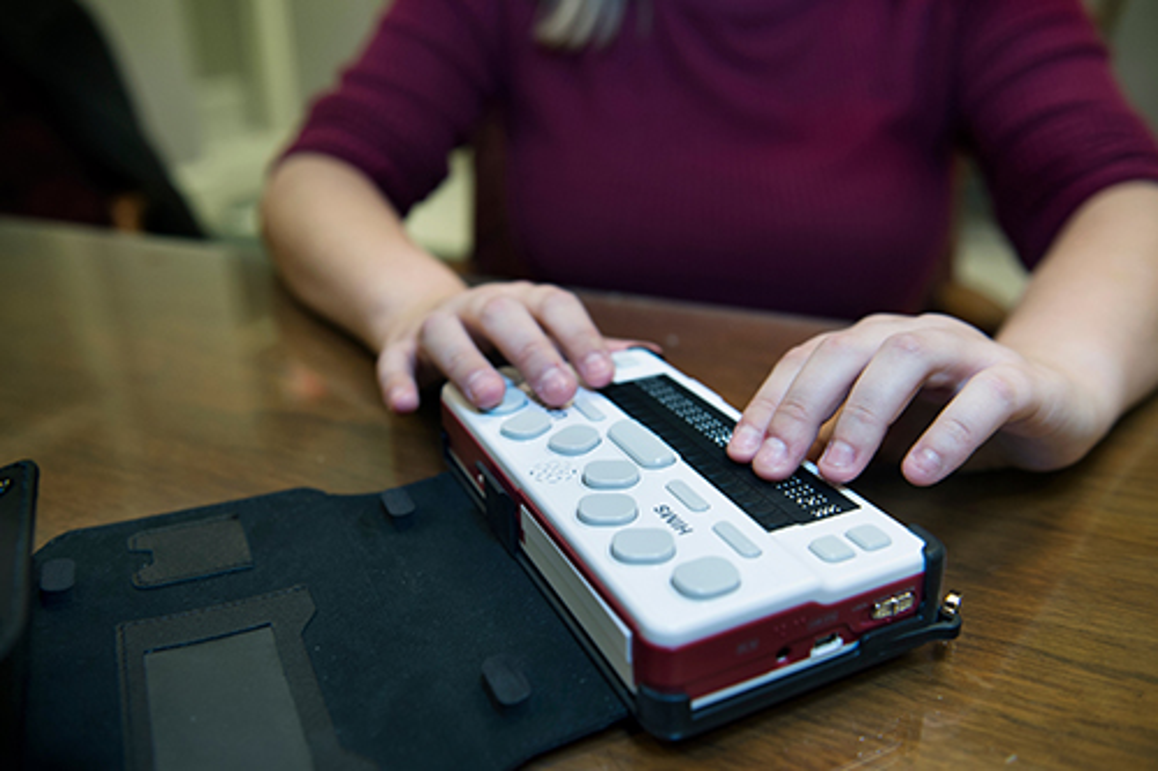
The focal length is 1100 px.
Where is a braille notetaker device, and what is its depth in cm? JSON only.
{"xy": [693, 549], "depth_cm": 29.4}
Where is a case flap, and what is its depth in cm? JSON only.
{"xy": [304, 642], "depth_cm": 30.5}
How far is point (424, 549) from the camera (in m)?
0.348
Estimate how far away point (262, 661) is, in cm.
29.7
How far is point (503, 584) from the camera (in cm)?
33.1
